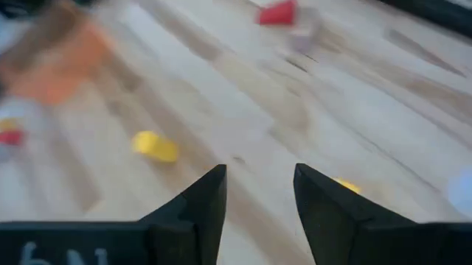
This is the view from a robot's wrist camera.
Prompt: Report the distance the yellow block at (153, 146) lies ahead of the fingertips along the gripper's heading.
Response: 0.180 m

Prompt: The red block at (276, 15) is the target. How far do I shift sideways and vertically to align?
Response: 0.046 m to the right / 0.100 m up

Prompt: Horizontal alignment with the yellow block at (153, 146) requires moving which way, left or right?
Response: Left

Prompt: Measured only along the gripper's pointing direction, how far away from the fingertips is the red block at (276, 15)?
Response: 0.307 m

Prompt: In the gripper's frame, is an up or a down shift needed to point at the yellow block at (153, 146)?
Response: Down

